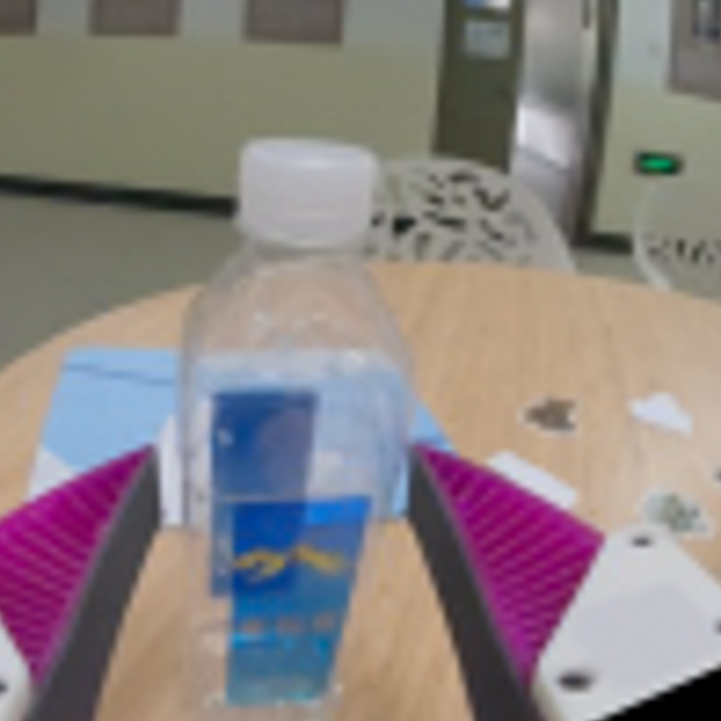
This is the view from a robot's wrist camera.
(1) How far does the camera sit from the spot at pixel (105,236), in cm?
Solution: approximately 349.9 centimetres
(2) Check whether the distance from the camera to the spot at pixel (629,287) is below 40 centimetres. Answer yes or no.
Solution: no
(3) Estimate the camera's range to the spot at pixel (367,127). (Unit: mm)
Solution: approximately 3835 millimetres
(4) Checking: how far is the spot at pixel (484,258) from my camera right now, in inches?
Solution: approximately 52.2 inches
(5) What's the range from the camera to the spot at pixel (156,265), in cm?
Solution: approximately 317.8 centimetres
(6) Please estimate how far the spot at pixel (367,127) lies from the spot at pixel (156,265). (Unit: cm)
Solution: approximately 162.9 centimetres
